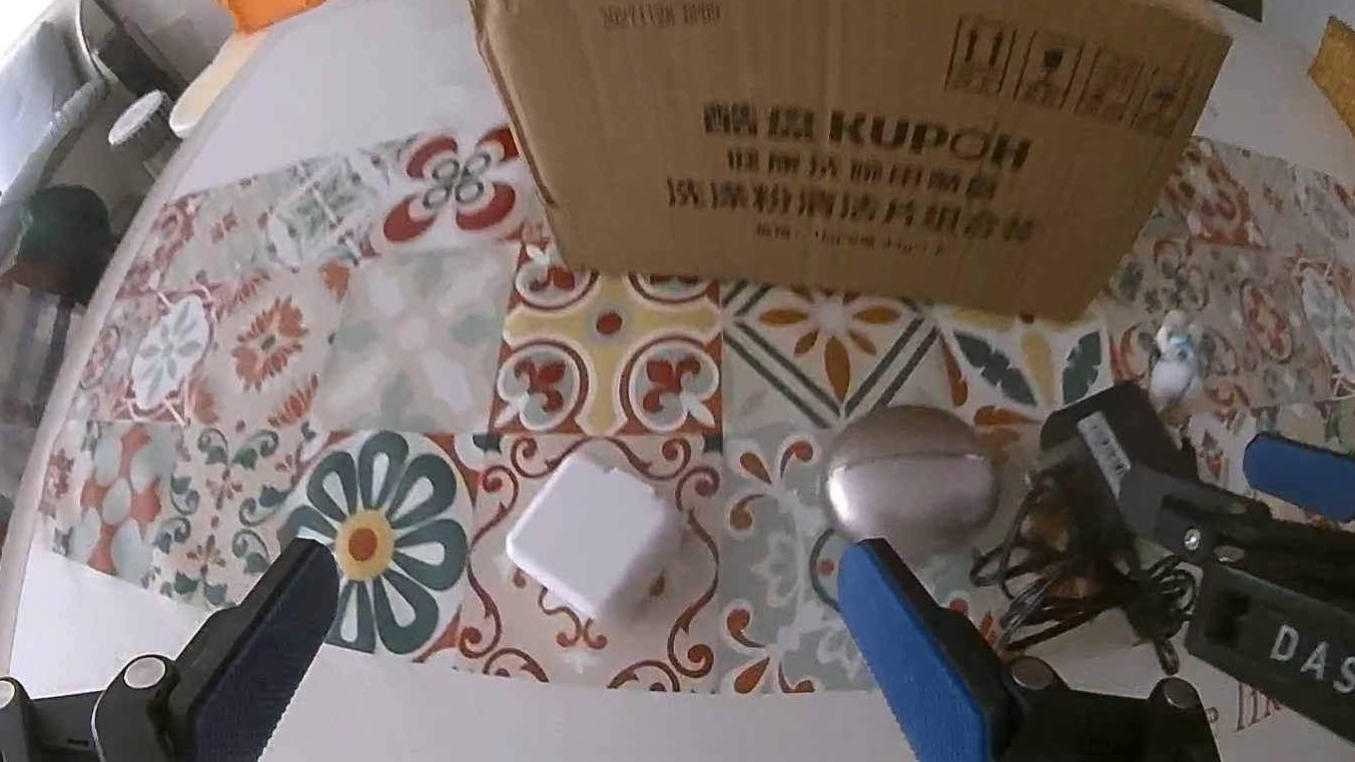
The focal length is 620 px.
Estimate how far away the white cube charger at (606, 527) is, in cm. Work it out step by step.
Real size ~ 4.5 cm
Opposite edges: (555, 597), (642, 480)
Size in pixels = sqrt((642 - 555)**2 + (597 - 480)**2) = 146 px
Depth = focal length * real size / size in pixels = 620 * 4.5 / 146 = 19.1 cm
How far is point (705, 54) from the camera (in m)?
0.151
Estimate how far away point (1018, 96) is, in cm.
12.7
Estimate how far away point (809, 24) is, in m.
0.133
